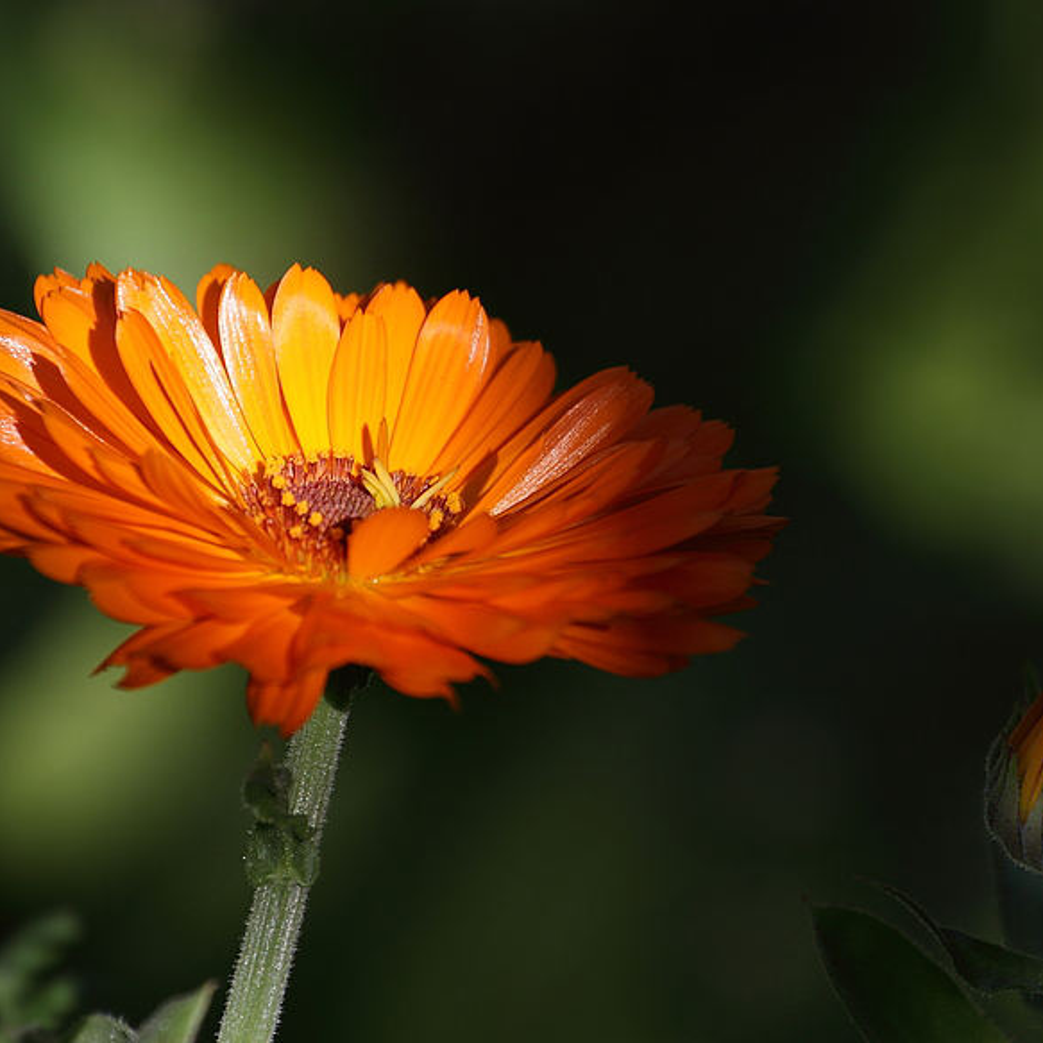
[request] For the spot at pixel (483, 360) and the green leaf at (1011, 968), how much farther from the camera is the first? No need to be exact. Write numbers in words.
[reply] two centimetres
[request] Camera-to-flower center at (335, 505) range? No need to be exact. Write numbers in words.
[reply] seventeen centimetres
[request] camera to the orange petal at (190, 362) distance pls
No need to be exact. Write numbers in words.
[reply] sixteen centimetres
[request] Is the spot at pixel (322, 551) less than 30 centimetres out from the lens?
[reply] yes
[request] 30 centimetres: is the spot at pixel (183, 521) farther than that from the camera?
[reply] no
[request] Let me know the depth of the spot at pixel (279, 371). No need to be exact. Write numbers in words.
[reply] seventeen centimetres
[request] What's the distance between the orange petal at (190, 362) and the spot at pixel (183, 521)? No need to be exact. Write numbers in words.
[reply] two centimetres
